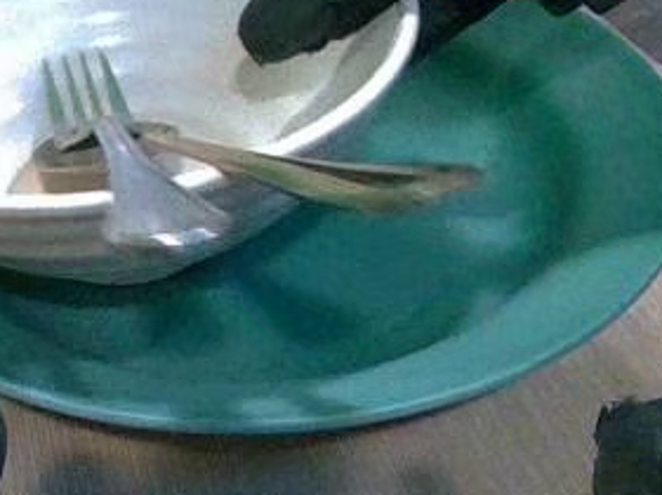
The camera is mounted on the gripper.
Of point (x=356, y=123) and point (x=404, y=295), which sits deeper in the scene?
point (x=404, y=295)
Which one is less deep in the scene, point (x=192, y=366) or the spoon @ (x=135, y=201)?
the spoon @ (x=135, y=201)
Straight-line distance, point (x=404, y=295) to the spoon @ (x=135, y=201)? No need to be exact.
9 centimetres
What's the distance from my viewpoint to point (x=366, y=319)? No need to be exact.
25 centimetres
Where along the depth axis is point (x=123, y=97), counting from the camera? No need to be exact.
29 centimetres
what depth is point (x=514, y=194) at
No need to be exact.
28 centimetres
